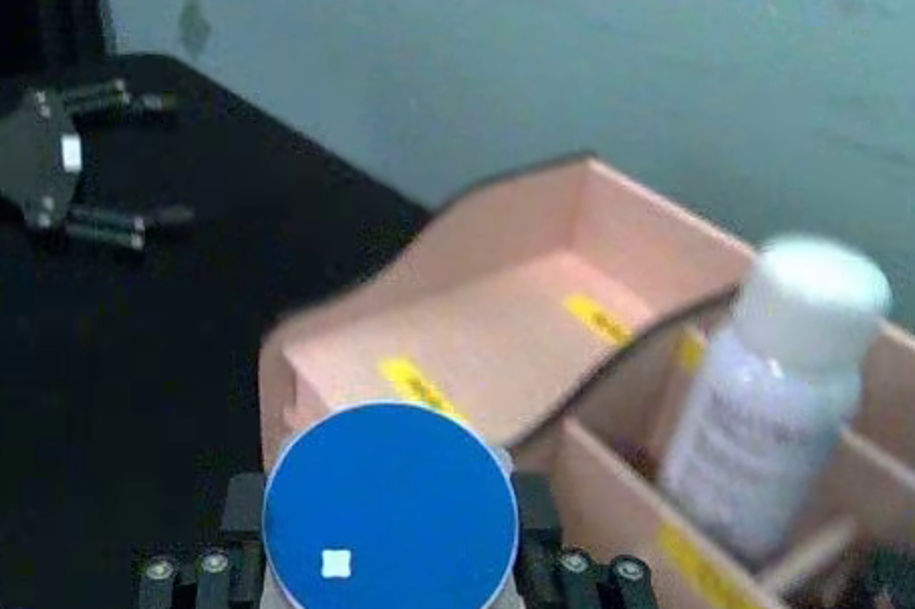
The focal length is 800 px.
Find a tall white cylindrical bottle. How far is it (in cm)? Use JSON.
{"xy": [774, 394], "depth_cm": 22.7}
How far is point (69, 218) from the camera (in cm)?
36.8
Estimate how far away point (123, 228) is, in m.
0.37
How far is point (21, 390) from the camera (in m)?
0.44
